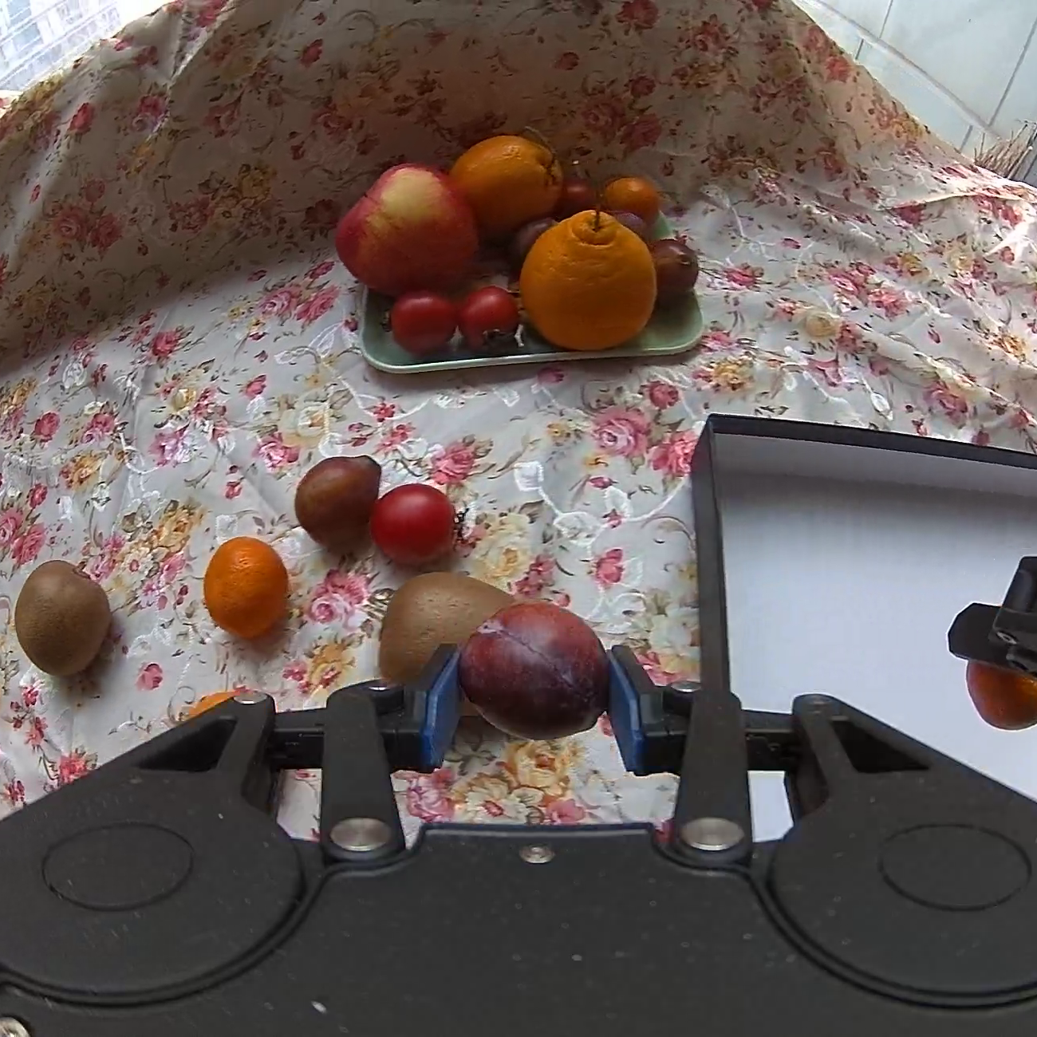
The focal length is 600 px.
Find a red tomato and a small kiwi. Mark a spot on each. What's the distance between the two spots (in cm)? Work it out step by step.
Red tomato: pixel (412, 523), depth ≈ 22.5 cm
Small kiwi: pixel (61, 606), depth ≈ 19.3 cm
Offset in the image plane ≈ 16.0 cm
Depth offset = 22.5 − 19.3 = 3.2 cm
Total distance = √(offset in the image plane² + depth offset²) = √(16.0² + 3.2²) = 16.3 cm
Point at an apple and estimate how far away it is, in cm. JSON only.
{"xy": [407, 235], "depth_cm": 25.2}
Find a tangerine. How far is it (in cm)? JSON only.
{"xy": [589, 282], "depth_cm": 24.5}
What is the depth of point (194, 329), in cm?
30.6
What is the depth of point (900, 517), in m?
0.247
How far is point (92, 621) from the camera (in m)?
0.204
